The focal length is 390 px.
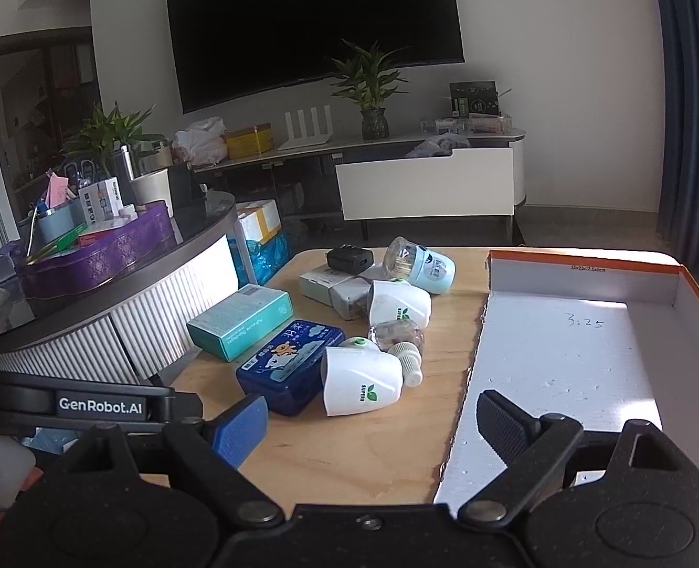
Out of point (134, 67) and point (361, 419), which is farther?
point (134, 67)

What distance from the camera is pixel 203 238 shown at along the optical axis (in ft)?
2.093

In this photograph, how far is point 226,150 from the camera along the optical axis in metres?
1.656

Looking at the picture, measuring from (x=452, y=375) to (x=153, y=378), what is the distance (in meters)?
0.571

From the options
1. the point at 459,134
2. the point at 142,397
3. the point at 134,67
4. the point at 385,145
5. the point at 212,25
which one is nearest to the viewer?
the point at 142,397

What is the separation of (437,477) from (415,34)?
5.272 ft

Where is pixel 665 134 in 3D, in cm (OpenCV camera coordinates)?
(133.5, -67.3, 118.0)

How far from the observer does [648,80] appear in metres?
1.101

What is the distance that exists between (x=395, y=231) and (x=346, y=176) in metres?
0.473

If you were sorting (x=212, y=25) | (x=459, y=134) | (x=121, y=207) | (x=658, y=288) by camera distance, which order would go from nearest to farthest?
(x=658, y=288)
(x=121, y=207)
(x=459, y=134)
(x=212, y=25)

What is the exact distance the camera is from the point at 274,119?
5.624 ft

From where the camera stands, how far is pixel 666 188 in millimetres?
1193

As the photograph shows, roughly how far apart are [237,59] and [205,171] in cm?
57.9

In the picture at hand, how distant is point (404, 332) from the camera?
1.081ft

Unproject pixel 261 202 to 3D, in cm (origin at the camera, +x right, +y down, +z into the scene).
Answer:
(-35.5, -32.5, 152.3)

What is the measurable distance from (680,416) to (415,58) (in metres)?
1.567

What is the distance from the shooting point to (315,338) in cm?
33.4

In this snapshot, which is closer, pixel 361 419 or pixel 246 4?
pixel 361 419

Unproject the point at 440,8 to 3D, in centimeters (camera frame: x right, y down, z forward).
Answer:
(34.1, -111.3, 125.9)

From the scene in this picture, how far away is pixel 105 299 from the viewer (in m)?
0.493

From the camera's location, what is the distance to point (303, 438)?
27.4 centimetres

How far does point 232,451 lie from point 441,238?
5.049 feet

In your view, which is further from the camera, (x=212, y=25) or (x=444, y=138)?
(x=212, y=25)
